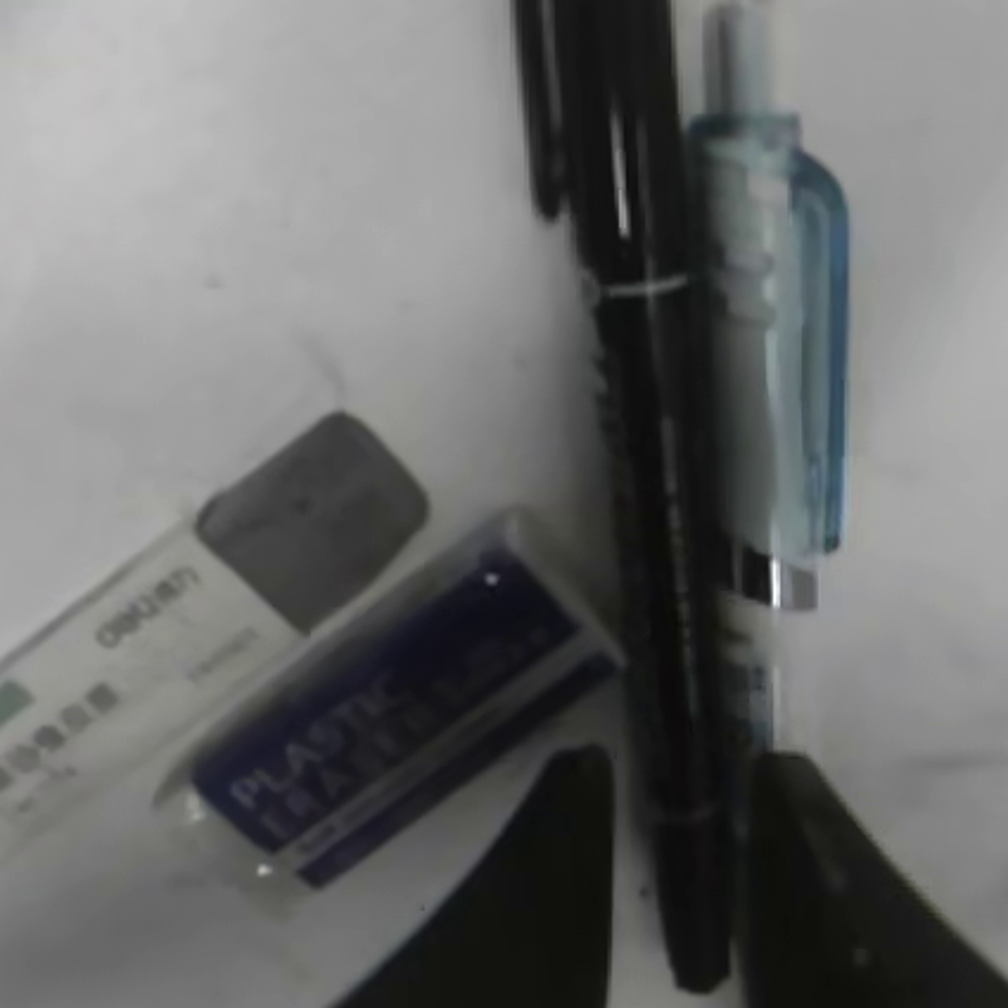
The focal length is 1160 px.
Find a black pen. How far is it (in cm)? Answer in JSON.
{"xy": [648, 475], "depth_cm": 11.5}
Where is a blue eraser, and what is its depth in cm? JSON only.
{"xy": [394, 724], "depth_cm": 12.3}
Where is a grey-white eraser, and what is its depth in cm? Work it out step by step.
Pixel: (110, 677)
Edges: (89, 591), (200, 722)
Size in pixels = √((200 − 89)² + (722 − 591)²) = 172 px
True size ≈ 1.7 cm
Distance from the camera = focal length × true size / size in pixels = 1160 × 1.7 / 172 = 11.5 cm
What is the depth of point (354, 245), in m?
0.114
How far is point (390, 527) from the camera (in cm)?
12.2
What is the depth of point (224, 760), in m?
0.121
